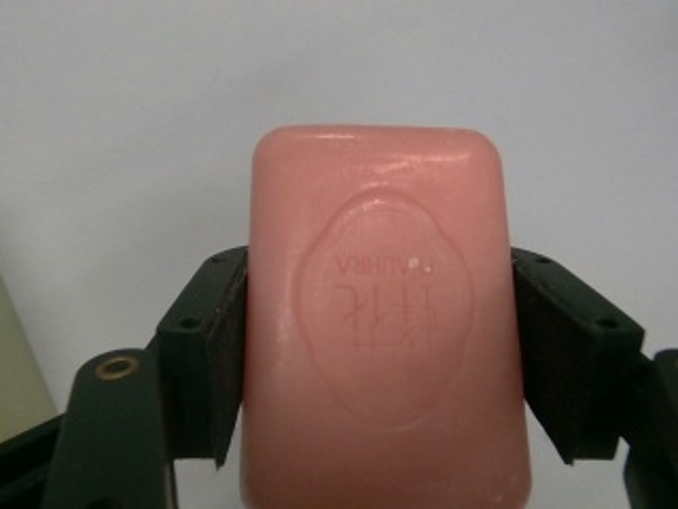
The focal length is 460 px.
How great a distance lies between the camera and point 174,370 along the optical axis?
0.219 ft

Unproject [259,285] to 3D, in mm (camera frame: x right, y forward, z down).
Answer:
(-14, 82, 5)

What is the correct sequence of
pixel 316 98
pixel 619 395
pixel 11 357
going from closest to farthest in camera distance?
pixel 619 395 → pixel 11 357 → pixel 316 98

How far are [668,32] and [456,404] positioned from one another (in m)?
0.264

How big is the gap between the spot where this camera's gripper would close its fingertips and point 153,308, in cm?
9.5

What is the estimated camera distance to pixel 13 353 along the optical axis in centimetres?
14.8

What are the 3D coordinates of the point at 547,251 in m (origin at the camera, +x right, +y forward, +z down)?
(0.085, 0.189, -0.001)

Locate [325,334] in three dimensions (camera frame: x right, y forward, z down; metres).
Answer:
(-0.002, 0.079, 0.014)

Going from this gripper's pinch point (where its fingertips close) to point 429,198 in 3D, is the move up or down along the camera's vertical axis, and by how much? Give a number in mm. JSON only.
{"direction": "up", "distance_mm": 17}

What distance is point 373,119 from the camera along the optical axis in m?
0.207

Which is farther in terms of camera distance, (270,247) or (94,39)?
(94,39)

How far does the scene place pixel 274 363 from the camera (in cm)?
7.8

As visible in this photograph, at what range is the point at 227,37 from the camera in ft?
0.723

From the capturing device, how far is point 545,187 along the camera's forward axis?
20.0 centimetres

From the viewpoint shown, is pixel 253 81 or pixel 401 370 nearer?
pixel 401 370

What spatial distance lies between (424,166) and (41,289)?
0.154 metres

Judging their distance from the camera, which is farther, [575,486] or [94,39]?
[94,39]

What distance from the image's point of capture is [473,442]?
0.077 metres

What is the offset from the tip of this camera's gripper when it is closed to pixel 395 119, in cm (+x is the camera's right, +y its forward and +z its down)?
(1.8, 9.6, -6.7)

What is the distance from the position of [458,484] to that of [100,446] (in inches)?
2.18

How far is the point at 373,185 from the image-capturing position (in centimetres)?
8.4

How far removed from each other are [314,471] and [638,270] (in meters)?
0.171

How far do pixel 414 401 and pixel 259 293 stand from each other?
0.106ft

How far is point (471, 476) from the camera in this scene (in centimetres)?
7.6

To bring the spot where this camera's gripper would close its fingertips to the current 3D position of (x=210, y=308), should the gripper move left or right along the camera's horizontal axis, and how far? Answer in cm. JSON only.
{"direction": "left", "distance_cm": 2.7}

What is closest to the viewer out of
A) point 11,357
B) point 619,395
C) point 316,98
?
point 619,395
